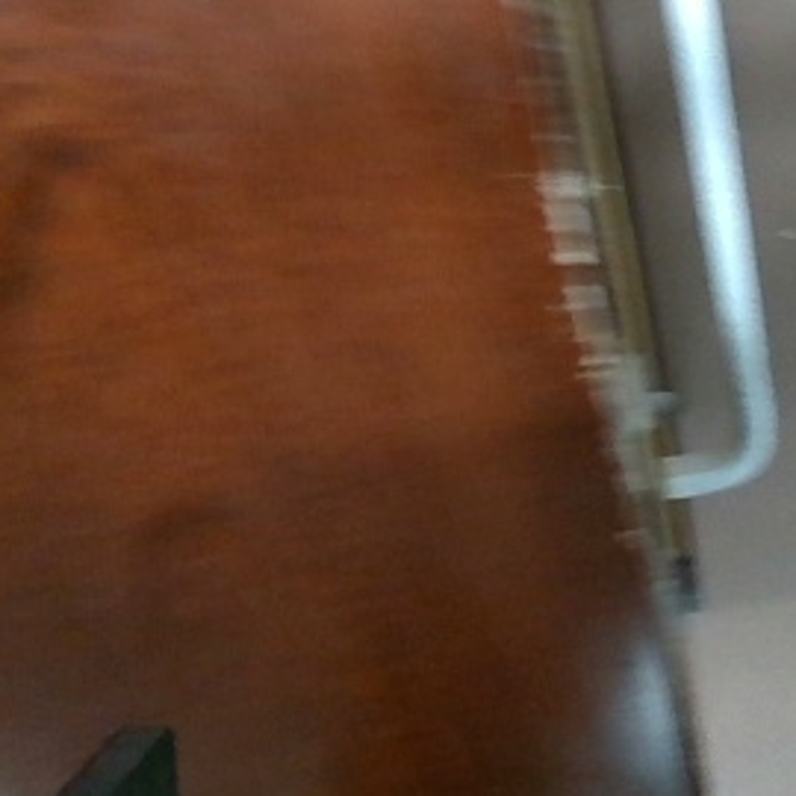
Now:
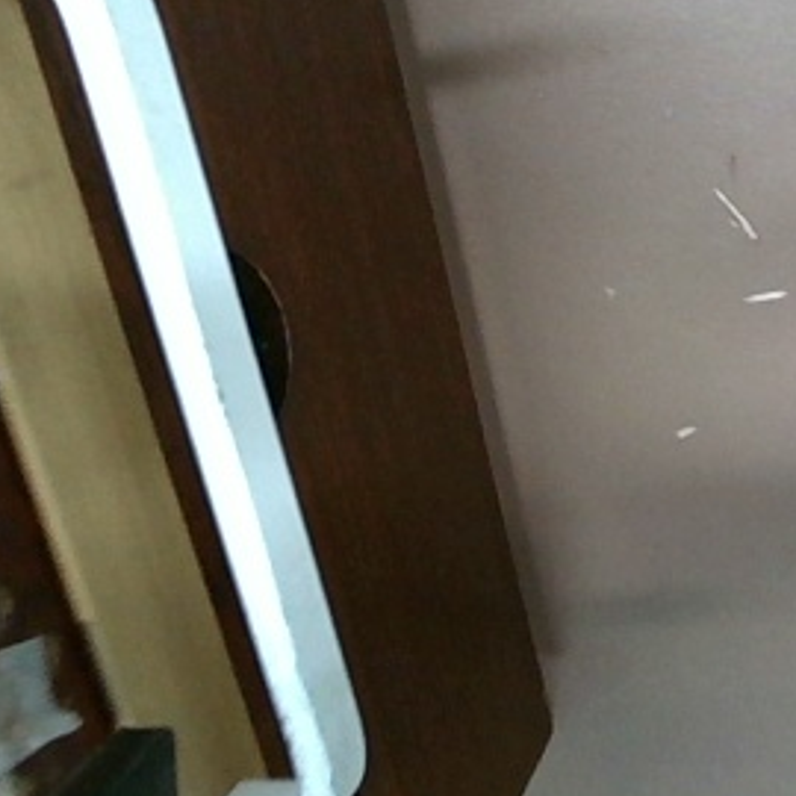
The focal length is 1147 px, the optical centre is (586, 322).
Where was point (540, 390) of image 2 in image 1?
[682, 216]
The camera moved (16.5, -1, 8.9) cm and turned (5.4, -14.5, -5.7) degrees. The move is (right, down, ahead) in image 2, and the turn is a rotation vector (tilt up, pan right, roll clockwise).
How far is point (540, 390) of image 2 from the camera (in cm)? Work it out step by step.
Match in image 1: (682, 216)
Lens distortion: small
Without the rotation = (682, 216) rotated by (-5.4, 14.5, 5.7) degrees = (991, 348)
Disparity in x = 991 - 540 = 451 px
Pixels from centre = 991 - 586 = 405 px
Depth = (focal length * move right - pixels from centre * move ahead) / disparity = (1147 * 16.5 - 405 * 8.9) / 451 = (18925.5 - 3604.5) / 451 = 15321 / 451 = 34.0 cm
